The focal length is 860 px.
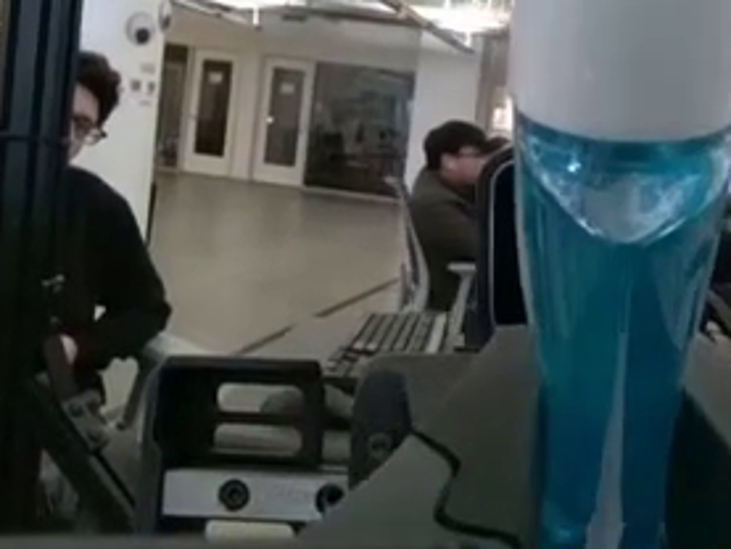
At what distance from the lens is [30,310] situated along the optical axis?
21.98 inches

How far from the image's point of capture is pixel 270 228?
5.18m

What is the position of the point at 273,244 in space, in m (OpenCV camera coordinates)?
(-0.503, -0.180, 5.078)

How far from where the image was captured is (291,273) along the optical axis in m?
4.88

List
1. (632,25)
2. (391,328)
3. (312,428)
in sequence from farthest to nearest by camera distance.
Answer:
1. (391,328)
2. (312,428)
3. (632,25)

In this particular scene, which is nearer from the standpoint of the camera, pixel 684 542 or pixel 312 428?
pixel 684 542

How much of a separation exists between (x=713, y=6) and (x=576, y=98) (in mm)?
13

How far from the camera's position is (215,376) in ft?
0.63

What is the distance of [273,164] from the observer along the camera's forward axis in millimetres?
5067

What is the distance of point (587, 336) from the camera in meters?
0.08

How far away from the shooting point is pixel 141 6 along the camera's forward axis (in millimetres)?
3717

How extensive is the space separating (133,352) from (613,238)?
1.71 meters

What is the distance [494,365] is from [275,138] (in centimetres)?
503.7

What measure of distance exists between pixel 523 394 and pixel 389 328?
50.72 inches

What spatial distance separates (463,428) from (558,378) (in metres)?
0.01

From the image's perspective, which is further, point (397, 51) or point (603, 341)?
point (397, 51)

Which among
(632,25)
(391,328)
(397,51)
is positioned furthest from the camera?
(397,51)

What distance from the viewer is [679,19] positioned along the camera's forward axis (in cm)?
6.4

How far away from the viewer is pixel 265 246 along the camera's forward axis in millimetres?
5047

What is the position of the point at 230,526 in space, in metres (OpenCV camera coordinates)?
(-0.026, 0.051, 0.184)

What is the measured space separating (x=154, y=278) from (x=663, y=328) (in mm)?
1739

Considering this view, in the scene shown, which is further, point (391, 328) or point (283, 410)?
point (391, 328)

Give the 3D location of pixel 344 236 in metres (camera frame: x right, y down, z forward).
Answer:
(-0.103, -0.229, 5.146)
